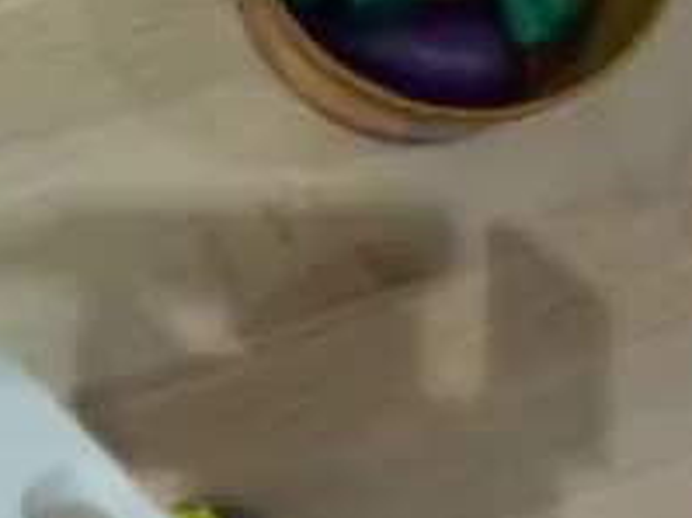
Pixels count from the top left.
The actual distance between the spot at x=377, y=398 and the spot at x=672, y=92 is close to 168 millimetres.
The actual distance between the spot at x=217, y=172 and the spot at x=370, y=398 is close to 102 millimetres.
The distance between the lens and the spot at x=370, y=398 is 470 millimetres.
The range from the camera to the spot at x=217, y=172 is 477 millimetres.
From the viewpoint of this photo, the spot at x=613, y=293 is 489 millimetres away.
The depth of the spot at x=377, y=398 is 470 millimetres.
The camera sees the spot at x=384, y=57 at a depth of 445 millimetres.
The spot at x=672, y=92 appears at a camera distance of 506 millimetres.
